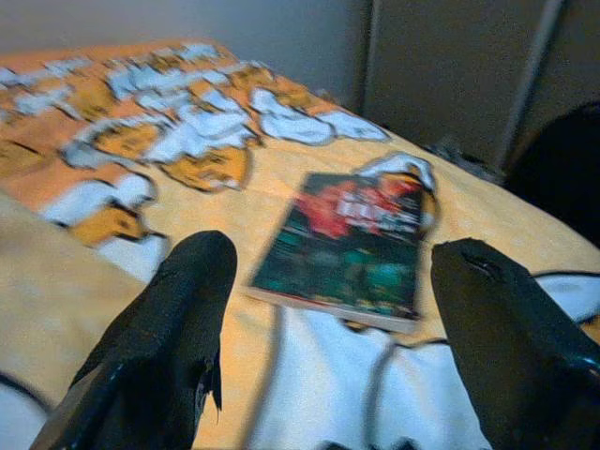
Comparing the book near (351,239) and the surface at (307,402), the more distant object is the book near (351,239).
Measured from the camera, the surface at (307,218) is 14.9 in away.
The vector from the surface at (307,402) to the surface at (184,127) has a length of 18.7 in.
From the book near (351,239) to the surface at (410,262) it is 2.2 in.
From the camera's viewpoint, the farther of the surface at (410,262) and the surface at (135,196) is the surface at (135,196).
